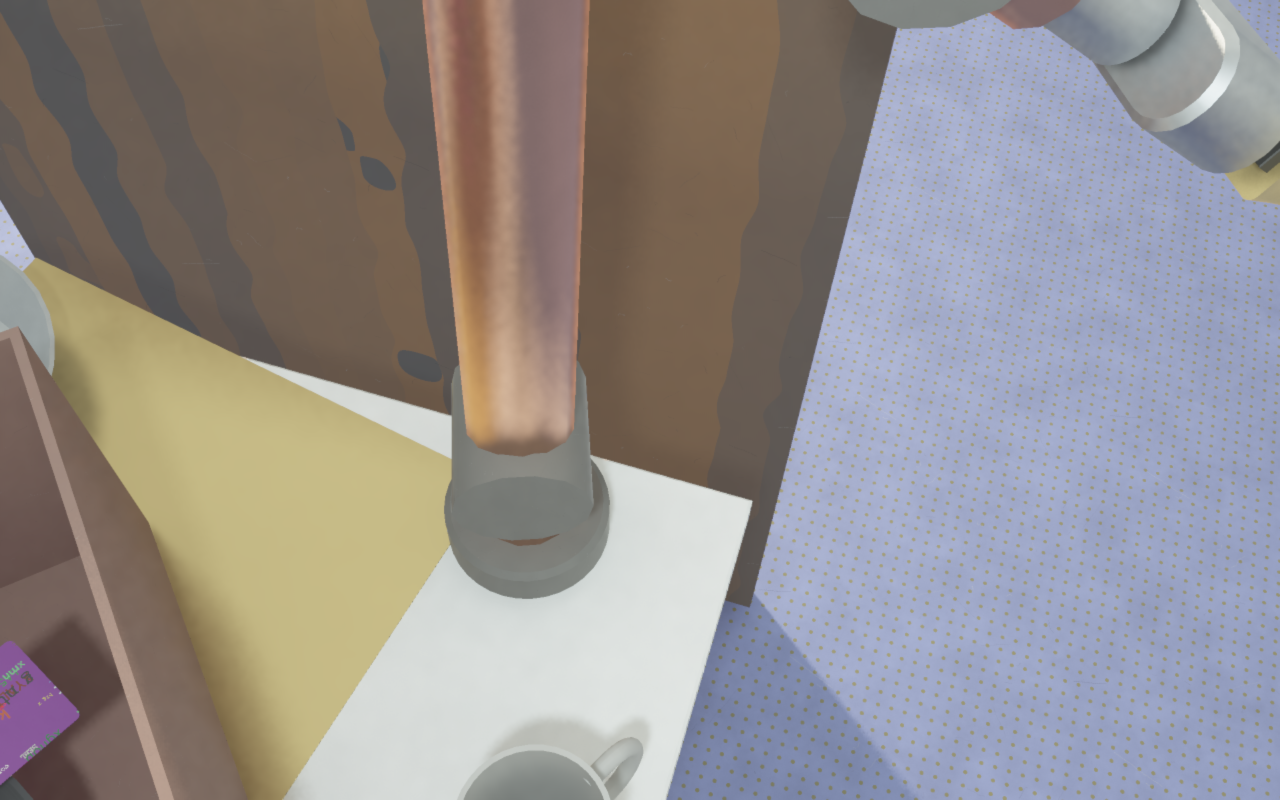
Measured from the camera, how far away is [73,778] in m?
0.75

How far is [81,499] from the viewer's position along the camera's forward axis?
2.020ft

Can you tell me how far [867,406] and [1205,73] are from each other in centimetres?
125.4

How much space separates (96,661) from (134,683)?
0.843ft

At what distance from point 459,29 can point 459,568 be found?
44.5 cm

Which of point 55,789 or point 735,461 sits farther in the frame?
point 735,461

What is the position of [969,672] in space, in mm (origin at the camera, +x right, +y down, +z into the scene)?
(385, 319, 1532)

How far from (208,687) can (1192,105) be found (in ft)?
2.02

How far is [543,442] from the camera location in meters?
0.69

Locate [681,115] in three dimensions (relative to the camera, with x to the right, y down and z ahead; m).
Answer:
(0.029, -0.197, 0.909)

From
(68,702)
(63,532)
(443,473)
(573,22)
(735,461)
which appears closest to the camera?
(573,22)

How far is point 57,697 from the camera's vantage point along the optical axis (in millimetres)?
650

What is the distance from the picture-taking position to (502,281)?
22.34 inches

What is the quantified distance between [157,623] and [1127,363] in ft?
4.66

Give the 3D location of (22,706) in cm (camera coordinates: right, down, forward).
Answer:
(-30.4, 15.1, 64.5)

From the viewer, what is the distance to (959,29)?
2092 millimetres

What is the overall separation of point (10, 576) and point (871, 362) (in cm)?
119.1

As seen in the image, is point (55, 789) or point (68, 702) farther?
point (55, 789)

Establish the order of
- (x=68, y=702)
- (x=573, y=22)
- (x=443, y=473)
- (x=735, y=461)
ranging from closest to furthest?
(x=573, y=22)
(x=68, y=702)
(x=443, y=473)
(x=735, y=461)

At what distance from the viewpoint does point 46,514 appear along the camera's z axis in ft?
2.52

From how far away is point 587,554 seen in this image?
79.6cm

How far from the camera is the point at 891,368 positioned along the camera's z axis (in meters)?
1.75
